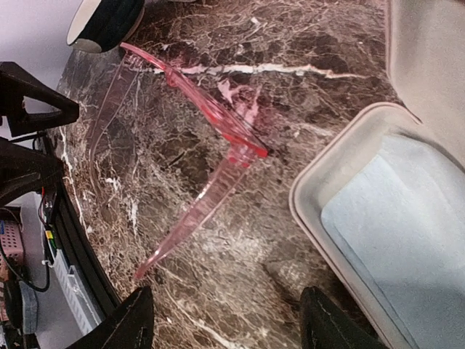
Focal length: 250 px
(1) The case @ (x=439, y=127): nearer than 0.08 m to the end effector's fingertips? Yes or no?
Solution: No.
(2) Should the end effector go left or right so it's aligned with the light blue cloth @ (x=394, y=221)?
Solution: The light blue cloth @ (x=394, y=221)? right.
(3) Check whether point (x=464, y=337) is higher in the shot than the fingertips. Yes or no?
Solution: No.
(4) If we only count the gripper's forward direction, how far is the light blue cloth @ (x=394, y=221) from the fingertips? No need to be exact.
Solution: It's 1 cm.
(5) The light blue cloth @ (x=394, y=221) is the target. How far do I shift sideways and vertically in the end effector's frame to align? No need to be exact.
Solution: You'd move 7 cm right and 3 cm up.
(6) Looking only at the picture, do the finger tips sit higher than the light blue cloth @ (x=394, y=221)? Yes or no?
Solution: No.
